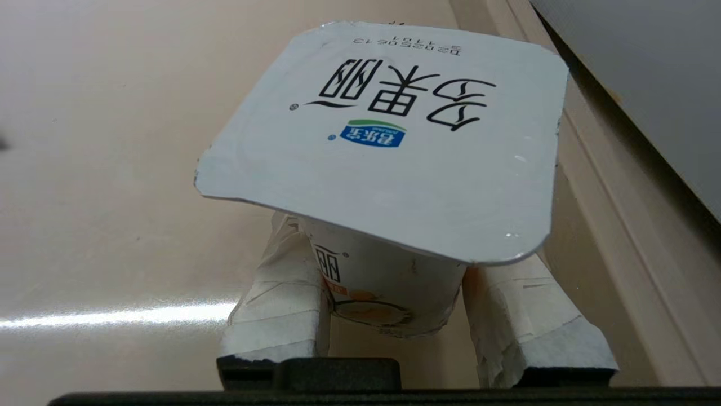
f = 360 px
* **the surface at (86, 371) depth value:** 0.114 m
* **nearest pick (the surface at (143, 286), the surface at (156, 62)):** the surface at (143, 286)
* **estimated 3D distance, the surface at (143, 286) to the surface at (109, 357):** 0.024 m
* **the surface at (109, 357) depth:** 0.117 m
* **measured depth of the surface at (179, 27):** 0.197 m
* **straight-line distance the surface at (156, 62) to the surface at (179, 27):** 0.030 m
